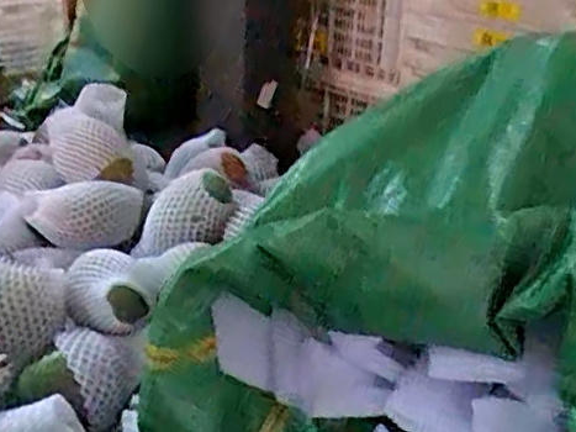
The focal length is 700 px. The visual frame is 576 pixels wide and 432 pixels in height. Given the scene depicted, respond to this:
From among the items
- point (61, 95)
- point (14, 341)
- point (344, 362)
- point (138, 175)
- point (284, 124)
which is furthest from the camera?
point (61, 95)

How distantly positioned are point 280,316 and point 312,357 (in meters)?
0.057

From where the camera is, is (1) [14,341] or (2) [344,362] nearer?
(2) [344,362]

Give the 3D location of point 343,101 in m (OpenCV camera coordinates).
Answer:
(0.119, -0.244, 1.485)

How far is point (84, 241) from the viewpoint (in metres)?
1.053

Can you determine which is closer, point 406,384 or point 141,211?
point 406,384

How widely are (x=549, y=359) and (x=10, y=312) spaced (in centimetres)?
65.3

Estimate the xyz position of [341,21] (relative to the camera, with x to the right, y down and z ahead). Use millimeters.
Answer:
(110, -405, 1449)

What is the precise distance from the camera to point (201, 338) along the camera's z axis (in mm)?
693

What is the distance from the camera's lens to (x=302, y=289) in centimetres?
73.3

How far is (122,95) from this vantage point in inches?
55.04

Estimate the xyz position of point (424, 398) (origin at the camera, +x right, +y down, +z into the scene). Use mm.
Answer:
(141, 187, 715)

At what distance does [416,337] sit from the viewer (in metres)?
0.695

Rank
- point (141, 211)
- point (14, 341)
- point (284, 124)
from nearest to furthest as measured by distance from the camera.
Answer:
point (14, 341) → point (141, 211) → point (284, 124)

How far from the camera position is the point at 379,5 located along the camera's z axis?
1.345m

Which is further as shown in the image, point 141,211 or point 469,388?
point 141,211

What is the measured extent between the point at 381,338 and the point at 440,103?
250 mm

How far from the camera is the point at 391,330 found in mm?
707

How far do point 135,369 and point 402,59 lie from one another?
0.806 metres

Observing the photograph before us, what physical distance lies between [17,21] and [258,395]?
2.061 meters

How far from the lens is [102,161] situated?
117.0 centimetres

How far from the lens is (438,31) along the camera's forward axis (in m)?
1.167

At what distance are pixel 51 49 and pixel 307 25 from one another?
3.779 feet
